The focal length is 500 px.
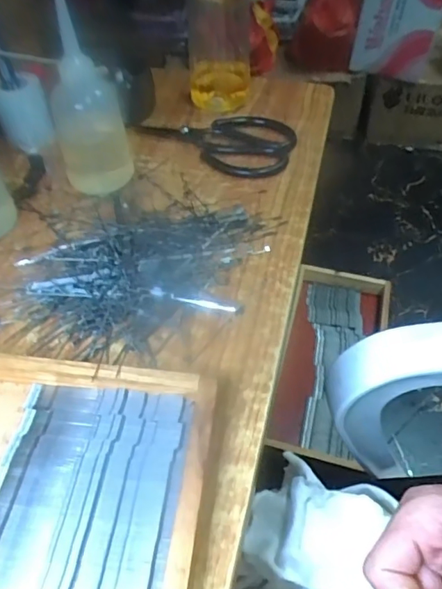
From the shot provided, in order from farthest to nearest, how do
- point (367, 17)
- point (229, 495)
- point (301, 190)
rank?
point (367, 17), point (301, 190), point (229, 495)

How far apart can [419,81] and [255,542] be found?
1.895m

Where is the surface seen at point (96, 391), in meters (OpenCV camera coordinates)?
(-0.081, 0.063, 0.324)

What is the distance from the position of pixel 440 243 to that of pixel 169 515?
1460mm

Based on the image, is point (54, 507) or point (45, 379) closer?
point (54, 507)

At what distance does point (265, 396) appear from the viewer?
332 mm

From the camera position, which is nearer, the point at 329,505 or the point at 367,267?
the point at 329,505

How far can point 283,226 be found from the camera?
44.8cm

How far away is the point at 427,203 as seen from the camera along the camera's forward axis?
66.23 inches

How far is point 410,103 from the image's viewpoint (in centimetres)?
185.3

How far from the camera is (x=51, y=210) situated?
1.533ft

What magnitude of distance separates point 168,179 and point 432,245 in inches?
48.72

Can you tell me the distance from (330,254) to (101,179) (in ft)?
3.533

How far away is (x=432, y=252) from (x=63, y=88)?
1323 mm

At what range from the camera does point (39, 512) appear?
0.277 m

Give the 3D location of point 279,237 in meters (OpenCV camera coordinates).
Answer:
(0.051, -0.050, 0.438)

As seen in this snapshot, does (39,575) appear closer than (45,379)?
Yes

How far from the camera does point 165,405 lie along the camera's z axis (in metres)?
0.317

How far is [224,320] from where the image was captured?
37.2 cm

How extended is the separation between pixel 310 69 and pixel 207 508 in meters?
1.903

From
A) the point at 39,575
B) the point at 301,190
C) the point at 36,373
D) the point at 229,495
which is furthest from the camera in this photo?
the point at 301,190

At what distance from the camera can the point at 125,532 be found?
0.268 m

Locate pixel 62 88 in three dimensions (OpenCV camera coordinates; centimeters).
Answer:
(-13.8, -17.9, 42.8)
